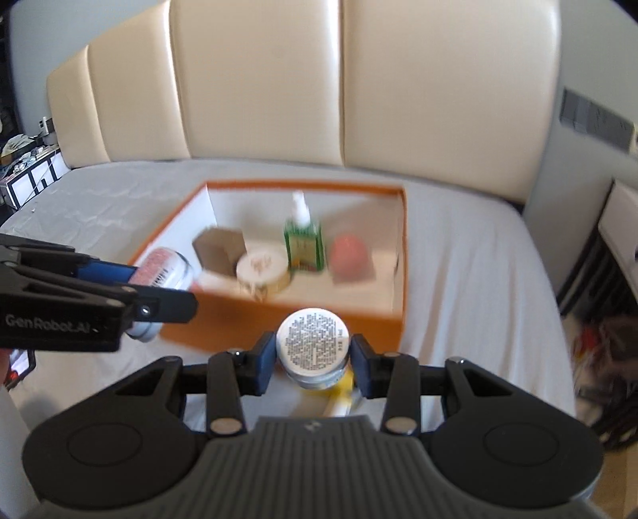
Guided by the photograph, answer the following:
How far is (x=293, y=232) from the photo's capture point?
1.210ft

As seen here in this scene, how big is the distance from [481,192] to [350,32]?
1.460 feet

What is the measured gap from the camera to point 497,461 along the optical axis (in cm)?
4.1

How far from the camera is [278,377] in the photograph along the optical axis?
30.1cm

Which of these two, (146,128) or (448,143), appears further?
(146,128)

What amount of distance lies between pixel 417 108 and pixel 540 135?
0.274 m

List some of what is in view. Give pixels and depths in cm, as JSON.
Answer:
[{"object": "yellow bottle", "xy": [339, 395], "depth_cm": 26.5}, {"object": "box", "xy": [226, 321], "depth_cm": 26.7}, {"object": "small round jar", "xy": [313, 343], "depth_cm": 13.5}]

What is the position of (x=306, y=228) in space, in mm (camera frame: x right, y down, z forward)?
(-10, -51, 367)

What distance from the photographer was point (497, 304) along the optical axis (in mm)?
347

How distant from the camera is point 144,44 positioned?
562 millimetres

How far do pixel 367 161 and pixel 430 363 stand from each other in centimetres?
48.3

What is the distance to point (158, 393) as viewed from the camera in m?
0.064

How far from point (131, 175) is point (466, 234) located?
92.8 centimetres

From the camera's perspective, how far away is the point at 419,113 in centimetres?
51.8

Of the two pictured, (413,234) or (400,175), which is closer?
(413,234)

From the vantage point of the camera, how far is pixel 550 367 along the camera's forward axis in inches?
10.43

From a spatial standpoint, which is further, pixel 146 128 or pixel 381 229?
pixel 146 128

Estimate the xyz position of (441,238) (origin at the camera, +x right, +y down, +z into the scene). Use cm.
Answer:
(20.8, -5.1, 45.9)
